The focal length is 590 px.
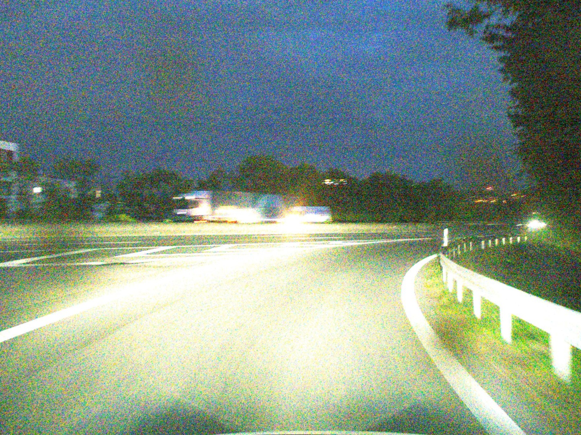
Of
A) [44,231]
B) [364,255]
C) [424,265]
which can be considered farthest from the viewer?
[44,231]

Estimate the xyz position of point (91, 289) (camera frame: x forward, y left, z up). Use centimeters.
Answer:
(1097, 370, -127)

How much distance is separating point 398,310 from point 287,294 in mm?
2295

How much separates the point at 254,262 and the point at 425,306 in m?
8.11

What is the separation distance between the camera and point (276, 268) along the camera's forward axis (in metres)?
16.7

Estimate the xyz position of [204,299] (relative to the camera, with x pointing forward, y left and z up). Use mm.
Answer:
(10179, 1482, -1356)

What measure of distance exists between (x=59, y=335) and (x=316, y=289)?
660cm

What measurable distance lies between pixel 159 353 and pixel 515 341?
14.6 feet

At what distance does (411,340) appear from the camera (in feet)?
24.8

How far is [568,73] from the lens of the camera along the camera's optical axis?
11341mm

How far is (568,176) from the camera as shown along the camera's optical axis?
12.9 meters

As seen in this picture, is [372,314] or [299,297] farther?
[299,297]

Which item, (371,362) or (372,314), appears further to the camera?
(372,314)

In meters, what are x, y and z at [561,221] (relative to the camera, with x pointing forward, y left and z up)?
(16.03, -7.44, -0.11)

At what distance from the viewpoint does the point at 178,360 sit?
611 cm

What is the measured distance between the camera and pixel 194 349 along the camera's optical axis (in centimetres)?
647

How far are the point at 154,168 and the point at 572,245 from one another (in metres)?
64.4

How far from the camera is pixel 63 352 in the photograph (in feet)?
20.0

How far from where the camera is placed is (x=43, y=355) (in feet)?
19.7

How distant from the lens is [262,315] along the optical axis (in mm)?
8949

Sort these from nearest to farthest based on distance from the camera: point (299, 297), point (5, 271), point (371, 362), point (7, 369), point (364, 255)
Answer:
point (7, 369) → point (371, 362) → point (299, 297) → point (5, 271) → point (364, 255)

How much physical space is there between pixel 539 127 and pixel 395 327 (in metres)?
13.7
